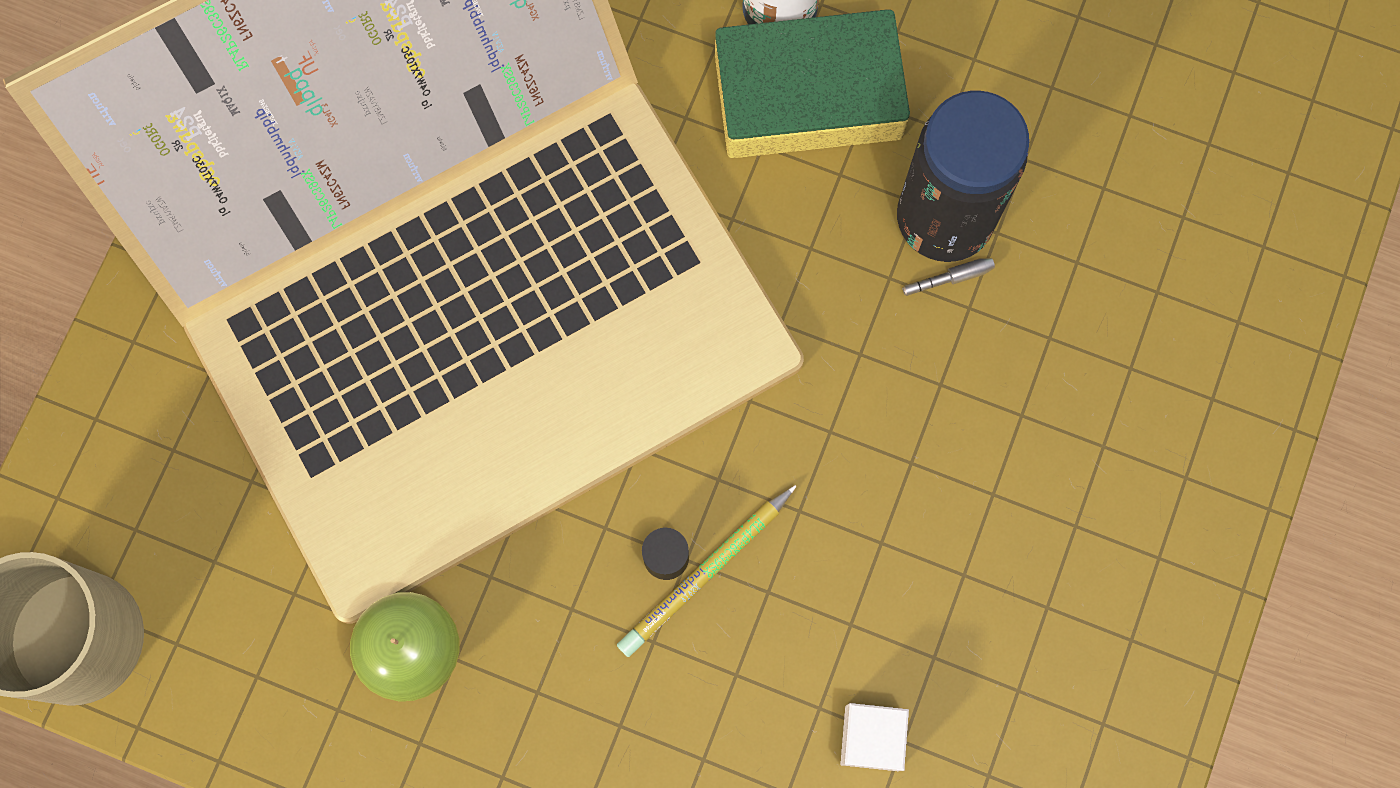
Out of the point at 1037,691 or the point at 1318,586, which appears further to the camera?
the point at 1318,586

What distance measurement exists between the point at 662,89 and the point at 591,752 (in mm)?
407

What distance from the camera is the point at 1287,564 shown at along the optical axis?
5.413ft

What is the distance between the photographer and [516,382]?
1.014 metres

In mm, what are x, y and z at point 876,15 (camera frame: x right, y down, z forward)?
(107, -230, 1039)

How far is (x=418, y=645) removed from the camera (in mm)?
936

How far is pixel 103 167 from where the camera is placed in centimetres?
93.2

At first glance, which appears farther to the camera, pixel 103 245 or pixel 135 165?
pixel 103 245

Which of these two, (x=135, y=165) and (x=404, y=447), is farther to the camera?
(x=404, y=447)

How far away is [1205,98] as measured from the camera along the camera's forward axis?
1.066 meters

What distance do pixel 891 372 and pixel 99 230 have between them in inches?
40.18

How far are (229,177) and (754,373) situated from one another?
1.056 ft

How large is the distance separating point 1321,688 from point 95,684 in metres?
1.149

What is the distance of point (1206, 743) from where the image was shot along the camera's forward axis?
97.6 cm

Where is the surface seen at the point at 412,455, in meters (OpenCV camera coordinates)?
(-0.169, 0.036, 1.004)

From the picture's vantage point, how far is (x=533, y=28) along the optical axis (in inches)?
39.29

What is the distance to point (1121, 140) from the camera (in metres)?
1.060
